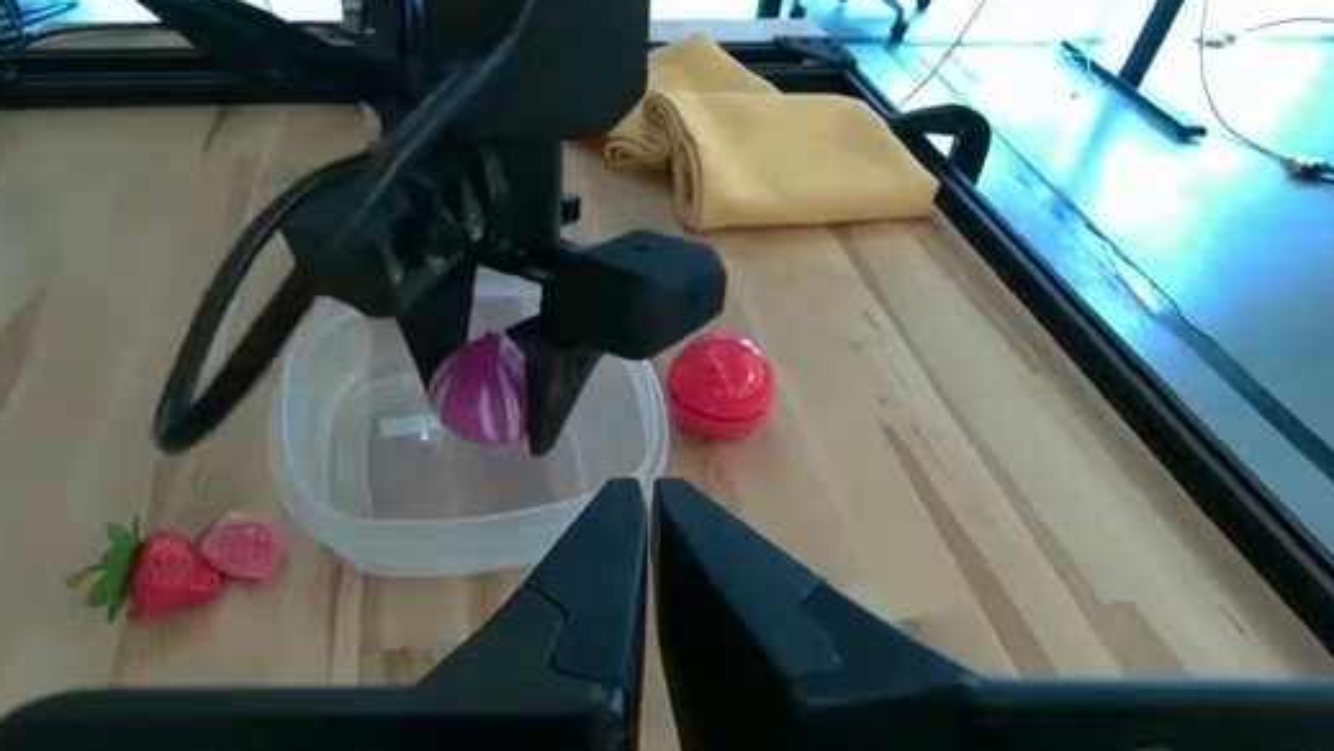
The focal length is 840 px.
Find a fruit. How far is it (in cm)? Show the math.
Location: (242, 538)
Edge pixels: (201, 546), (281, 546)
Apparent size = 281 - 201 = 80 px
Physical size ≈ 3.3 cm
Depth = focal length * physical size / apparent size = 840 * 3.3 / 80 = 34.6 cm
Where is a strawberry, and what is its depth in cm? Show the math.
Location: (152, 572)
Edge pixels: (108, 548), (188, 608)
Apparent size = sqrt((188 - 108)^2 + (608 - 548)^2) = 100 px
Physical size ≈ 4.0 cm
Depth = focal length * physical size / apparent size = 840 * 4.0 / 100 = 33.6 cm
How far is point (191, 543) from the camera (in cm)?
34.6
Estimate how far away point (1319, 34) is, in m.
3.558
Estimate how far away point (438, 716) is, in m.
0.035
